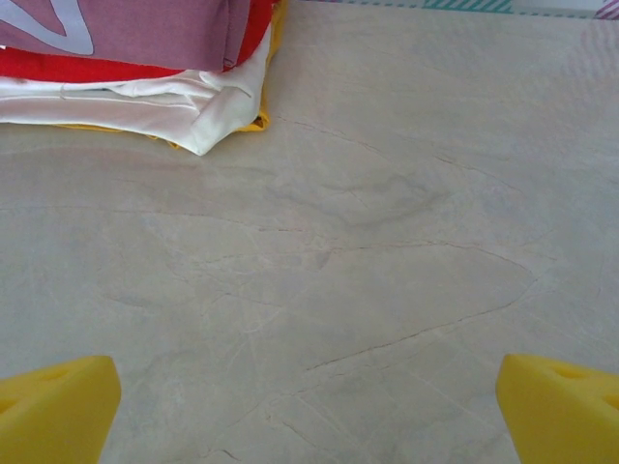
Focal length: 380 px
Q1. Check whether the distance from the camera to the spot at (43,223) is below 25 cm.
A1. yes

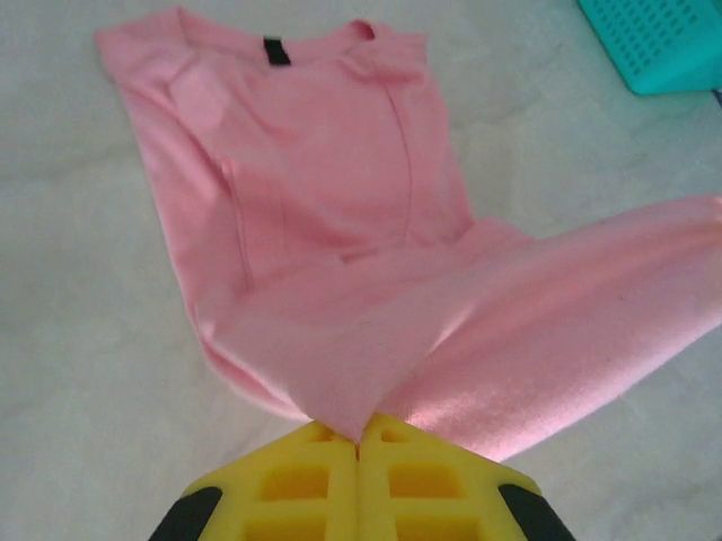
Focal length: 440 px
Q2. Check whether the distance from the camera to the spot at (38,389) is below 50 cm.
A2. yes

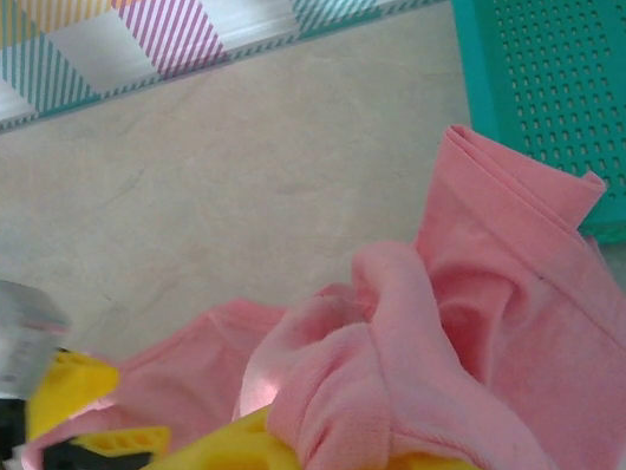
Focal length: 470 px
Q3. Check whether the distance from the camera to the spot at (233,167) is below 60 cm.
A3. yes

